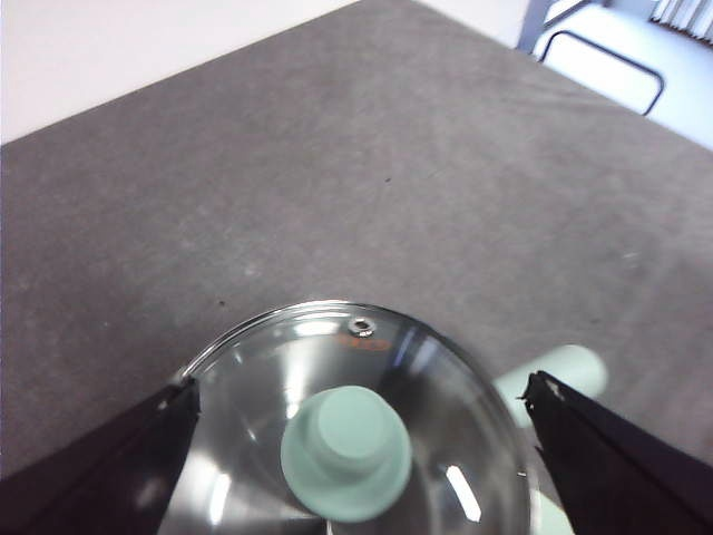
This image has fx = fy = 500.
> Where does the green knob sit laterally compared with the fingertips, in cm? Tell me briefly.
0.8 cm left to line up with the green knob.
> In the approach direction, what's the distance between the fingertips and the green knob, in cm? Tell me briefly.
Approx. 3.5 cm.
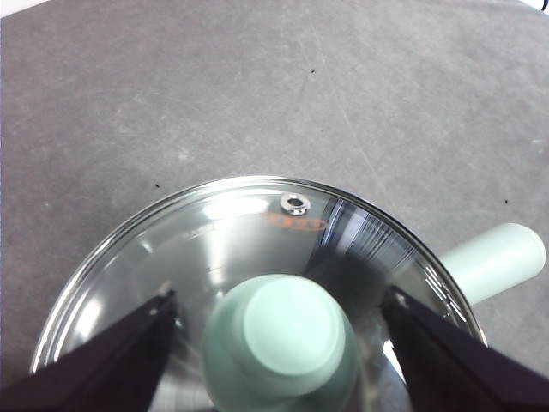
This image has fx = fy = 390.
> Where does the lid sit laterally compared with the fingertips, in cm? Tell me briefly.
1.1 cm left to line up with the lid.
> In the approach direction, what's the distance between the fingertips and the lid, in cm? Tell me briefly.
Approx. 4.4 cm.
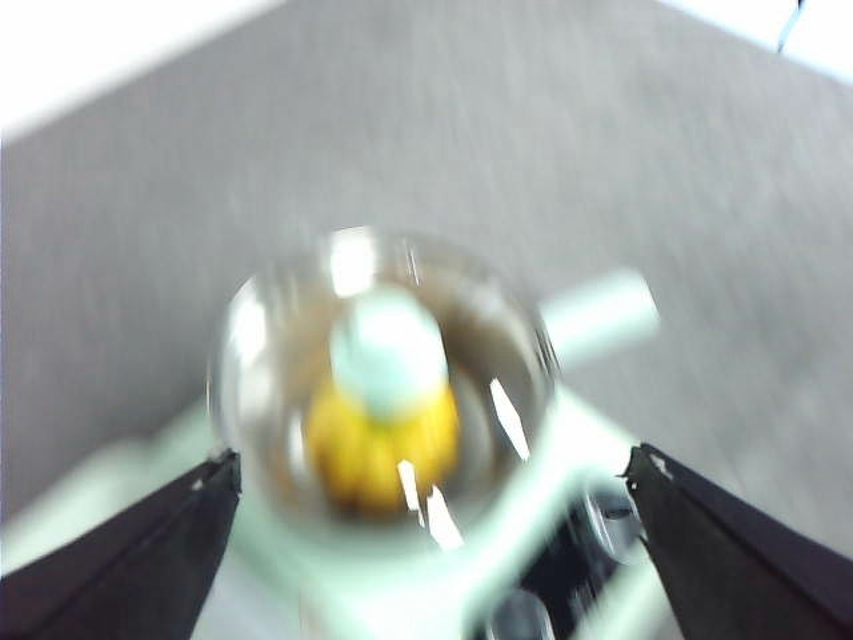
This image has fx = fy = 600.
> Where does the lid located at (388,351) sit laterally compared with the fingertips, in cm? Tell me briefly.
2.0 cm left to line up with the lid located at (388,351).
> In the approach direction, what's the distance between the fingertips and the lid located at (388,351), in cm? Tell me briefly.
Approx. 11.5 cm.
